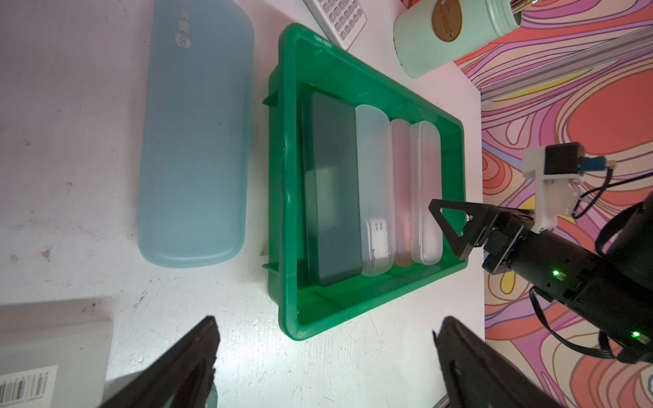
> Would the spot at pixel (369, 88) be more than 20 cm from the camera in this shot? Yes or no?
Yes.
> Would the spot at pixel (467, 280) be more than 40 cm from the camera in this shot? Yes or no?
Yes.
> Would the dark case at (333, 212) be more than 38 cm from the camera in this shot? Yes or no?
No.
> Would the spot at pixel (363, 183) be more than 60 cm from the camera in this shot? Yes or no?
No.
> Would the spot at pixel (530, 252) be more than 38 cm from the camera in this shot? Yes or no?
No.
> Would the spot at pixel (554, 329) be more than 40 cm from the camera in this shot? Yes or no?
Yes.
